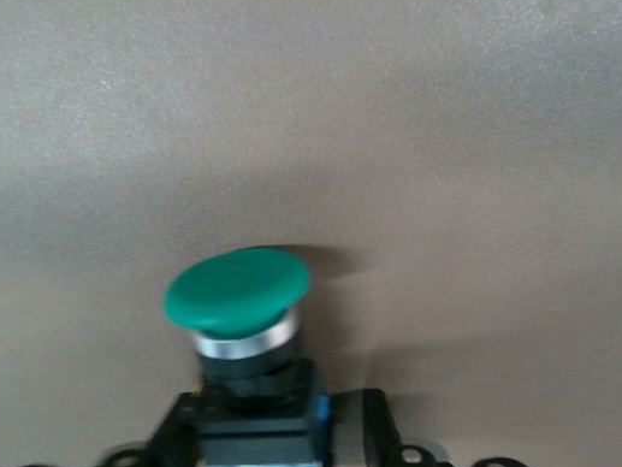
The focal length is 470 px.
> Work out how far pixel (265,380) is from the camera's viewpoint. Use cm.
11.4 cm
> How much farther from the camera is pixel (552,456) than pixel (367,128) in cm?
2.3 cm
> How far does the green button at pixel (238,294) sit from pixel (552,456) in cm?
11.8 cm
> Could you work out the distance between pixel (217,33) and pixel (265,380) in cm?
9.0 cm
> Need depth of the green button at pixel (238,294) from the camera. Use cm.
11.1 cm
